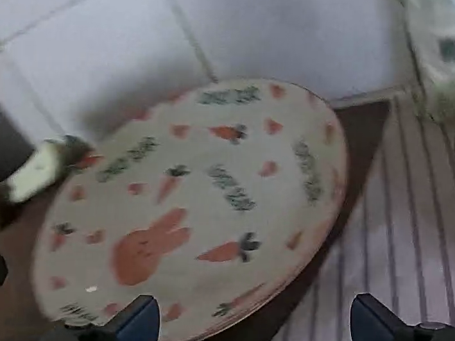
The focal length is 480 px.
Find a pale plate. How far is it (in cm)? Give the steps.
Location: (201, 208)
Edge pixels: (62, 319), (329, 108)
Size in the image = √((329 - 62)² + (319 - 108)²) = 340 px
Actual size ≈ 19.0 cm
Depth = focal length × actual size / size in the image = 480 × 19.0 / 340 = 26.8 cm
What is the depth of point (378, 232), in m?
0.235
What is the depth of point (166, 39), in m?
0.305
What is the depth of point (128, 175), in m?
0.327
